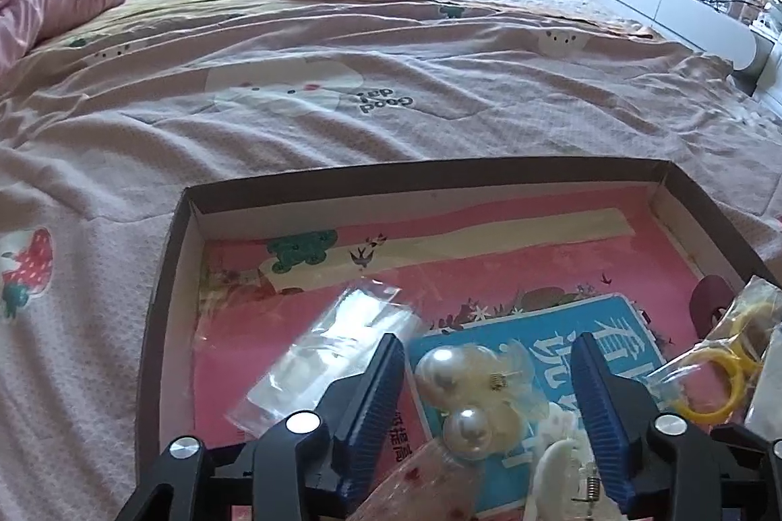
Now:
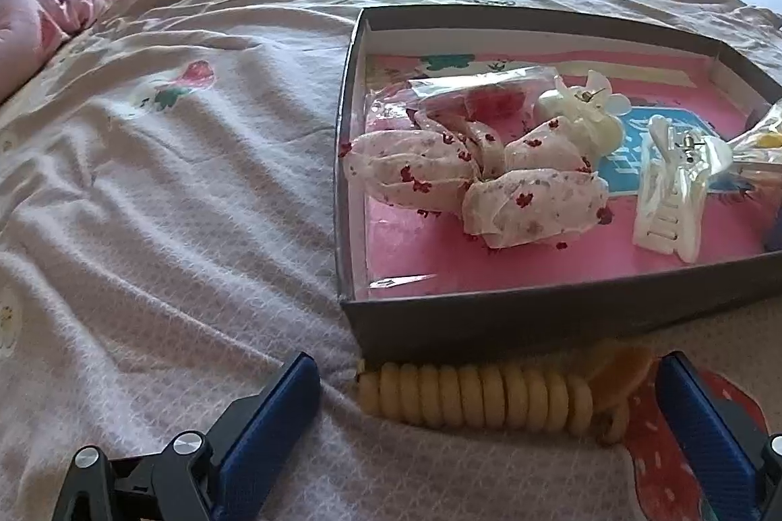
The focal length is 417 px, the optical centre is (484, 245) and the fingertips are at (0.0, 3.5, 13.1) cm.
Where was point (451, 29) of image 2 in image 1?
[306, 203]
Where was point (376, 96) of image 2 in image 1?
[205, 340]
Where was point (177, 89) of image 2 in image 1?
[17, 291]
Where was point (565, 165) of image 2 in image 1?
out of view
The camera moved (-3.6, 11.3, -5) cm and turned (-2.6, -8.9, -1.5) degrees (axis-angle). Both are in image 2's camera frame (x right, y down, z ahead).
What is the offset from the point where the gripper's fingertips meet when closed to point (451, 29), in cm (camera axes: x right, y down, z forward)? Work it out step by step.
Same point in image 1: (306, 203)
Lens distortion: too large to triangulate
Estimated depth ≈ 25.3 cm
Right of the camera ≈ -2.2 cm
Down from the camera ≈ -14.5 cm
From the fingertips = (right, down, depth) - fingertips = (-2.2, -14.5, 25.3) - (0.0, 3.5, 13.1) = (-2.2, -18.0, 12.2) cm
Between the fingers? no
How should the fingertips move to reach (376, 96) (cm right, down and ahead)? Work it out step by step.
Same point in image 1: (205, 340)
Lens distortion: too large to triangulate
Estimated depth ≈ 21.4 cm
Right of the camera ≈ -5.9 cm
Down from the camera ≈ -8.2 cm
From the fingertips = (right, down, depth) - fingertips = (-5.9, -8.2, 21.4) - (0.0, 3.5, 13.1) = (-5.9, -11.7, 8.3) cm
Between the fingers? no
